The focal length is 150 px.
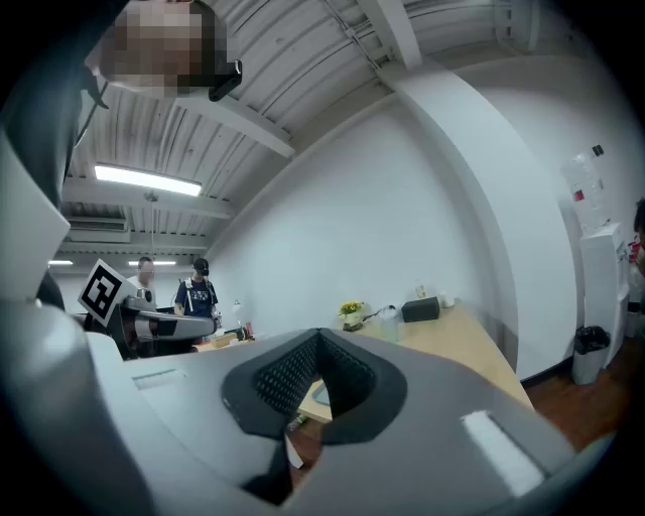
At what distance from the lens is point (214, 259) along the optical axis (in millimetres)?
3249

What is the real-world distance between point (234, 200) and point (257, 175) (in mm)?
760

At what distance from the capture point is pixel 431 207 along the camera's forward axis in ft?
3.192

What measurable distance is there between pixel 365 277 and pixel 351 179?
0.914 metres

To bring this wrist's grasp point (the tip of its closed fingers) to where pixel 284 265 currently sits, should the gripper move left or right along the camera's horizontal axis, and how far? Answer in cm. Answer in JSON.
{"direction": "left", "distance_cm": 46.3}

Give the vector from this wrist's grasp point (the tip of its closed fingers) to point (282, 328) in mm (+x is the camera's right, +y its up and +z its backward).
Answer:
(-519, -902, -1712)

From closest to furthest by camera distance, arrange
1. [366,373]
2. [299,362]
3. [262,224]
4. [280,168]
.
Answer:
[366,373] → [299,362] → [280,168] → [262,224]

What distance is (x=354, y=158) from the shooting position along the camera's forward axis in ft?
4.343

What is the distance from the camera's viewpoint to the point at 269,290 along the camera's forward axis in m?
1.969

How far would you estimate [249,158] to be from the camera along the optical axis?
1.804 meters

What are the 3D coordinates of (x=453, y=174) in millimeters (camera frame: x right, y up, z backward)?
(980, 602, -864)

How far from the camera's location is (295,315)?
168.9cm

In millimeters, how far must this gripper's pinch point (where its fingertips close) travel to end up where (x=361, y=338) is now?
35

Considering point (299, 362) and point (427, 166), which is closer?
point (299, 362)

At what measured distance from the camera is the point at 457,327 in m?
0.514

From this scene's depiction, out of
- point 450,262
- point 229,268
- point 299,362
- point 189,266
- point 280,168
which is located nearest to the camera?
point 299,362

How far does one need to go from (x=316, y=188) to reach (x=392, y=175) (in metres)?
0.781

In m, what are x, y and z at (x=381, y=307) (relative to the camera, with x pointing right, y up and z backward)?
(0.479, -0.443, -1.172)

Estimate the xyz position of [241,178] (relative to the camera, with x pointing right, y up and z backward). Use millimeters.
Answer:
(-1300, 1198, -2097)

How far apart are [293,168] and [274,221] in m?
0.723

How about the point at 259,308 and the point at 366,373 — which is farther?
the point at 259,308

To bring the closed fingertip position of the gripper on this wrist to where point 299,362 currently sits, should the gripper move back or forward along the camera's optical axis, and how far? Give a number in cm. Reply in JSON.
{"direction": "back", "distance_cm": 1.9}

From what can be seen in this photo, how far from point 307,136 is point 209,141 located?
1.207 m

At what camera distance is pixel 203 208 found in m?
2.037

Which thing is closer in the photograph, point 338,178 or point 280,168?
point 338,178

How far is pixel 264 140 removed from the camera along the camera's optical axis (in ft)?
4.620

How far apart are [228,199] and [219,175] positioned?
59.7cm
